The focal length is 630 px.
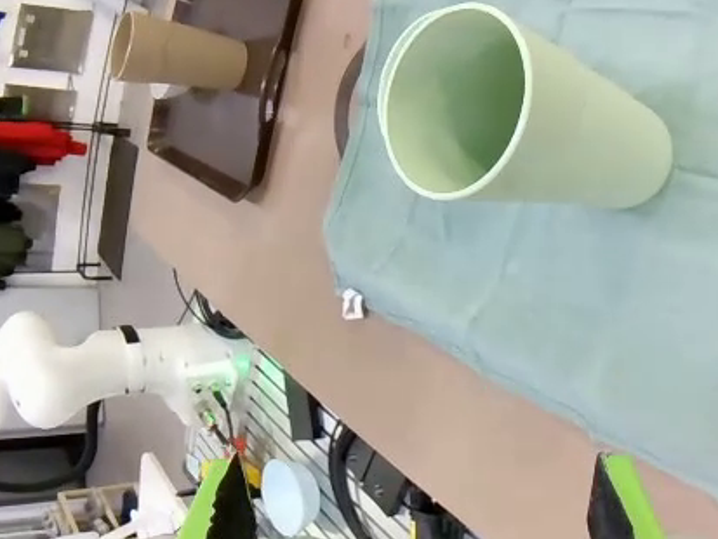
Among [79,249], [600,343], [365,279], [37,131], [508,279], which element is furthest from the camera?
[79,249]

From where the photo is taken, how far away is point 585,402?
1.217 feet

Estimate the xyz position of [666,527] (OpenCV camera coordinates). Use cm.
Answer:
(19.0, 16.1, 33.7)

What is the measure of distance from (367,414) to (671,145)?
0.360 metres

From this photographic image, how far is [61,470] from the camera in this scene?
5.139m

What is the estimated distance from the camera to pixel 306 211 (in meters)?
0.648

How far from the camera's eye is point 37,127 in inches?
140.90

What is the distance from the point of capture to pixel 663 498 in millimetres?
342

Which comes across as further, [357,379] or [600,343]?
[357,379]

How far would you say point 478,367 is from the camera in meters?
0.462

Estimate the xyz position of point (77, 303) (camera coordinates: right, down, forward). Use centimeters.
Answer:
(-205.5, 23.2, 428.8)

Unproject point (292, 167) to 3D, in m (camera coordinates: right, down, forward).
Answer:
(-0.071, -0.109, 0.668)

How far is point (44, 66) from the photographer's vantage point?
3644 millimetres

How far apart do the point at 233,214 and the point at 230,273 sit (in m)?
0.074

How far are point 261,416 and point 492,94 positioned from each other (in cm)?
81.2

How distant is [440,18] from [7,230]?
4.127 m

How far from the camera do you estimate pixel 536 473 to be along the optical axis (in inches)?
16.57

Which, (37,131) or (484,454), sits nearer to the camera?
(484,454)

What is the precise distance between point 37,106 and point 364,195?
3.936 m

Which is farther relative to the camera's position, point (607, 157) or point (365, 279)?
point (365, 279)

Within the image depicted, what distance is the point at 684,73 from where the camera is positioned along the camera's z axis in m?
0.326

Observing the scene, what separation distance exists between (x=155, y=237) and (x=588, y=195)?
0.834m

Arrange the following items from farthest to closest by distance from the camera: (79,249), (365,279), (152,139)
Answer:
(79,249) → (152,139) → (365,279)
